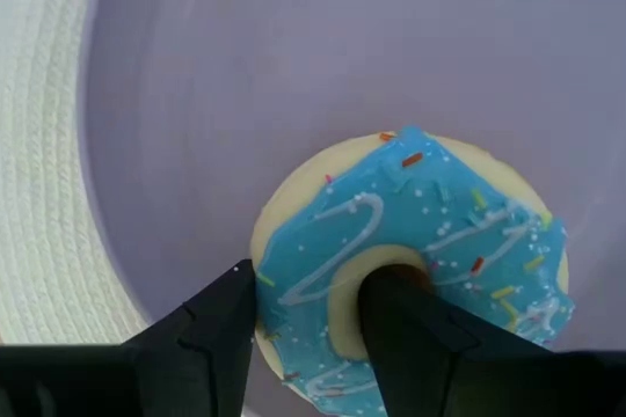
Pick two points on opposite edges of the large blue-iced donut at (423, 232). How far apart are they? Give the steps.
Actual span ≈ 6.8 cm
Opposite edges: (256, 323), (544, 204)
Apparent span = √((544 - 256)² + (323 - 204)²) = 312 px
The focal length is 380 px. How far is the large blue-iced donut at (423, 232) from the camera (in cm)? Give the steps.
Depth = focal length · actual span / apparent span = 380 · 6.8 / 312 = 8.3 cm
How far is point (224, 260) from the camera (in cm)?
11.6
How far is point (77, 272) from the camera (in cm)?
12.5
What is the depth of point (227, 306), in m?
0.075
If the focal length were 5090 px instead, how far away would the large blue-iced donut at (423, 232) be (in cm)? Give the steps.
Depth = focal length · actual span / apparent span = 5090 · 6.8 / 312 = 110.9 cm
